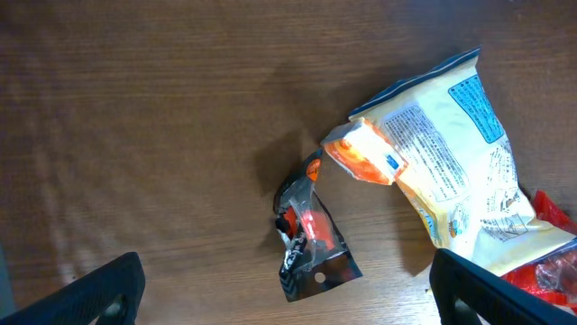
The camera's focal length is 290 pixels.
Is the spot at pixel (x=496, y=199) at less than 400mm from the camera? yep
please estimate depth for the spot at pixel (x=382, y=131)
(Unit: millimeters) It's 264mm away.
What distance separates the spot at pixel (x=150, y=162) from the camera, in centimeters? Estimated at 28.1cm.
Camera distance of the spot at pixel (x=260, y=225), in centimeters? I'd estimate 29.4cm.
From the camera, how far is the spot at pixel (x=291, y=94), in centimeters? Its depth is about 28.4cm.
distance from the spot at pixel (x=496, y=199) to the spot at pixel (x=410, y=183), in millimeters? Looks like 75mm.
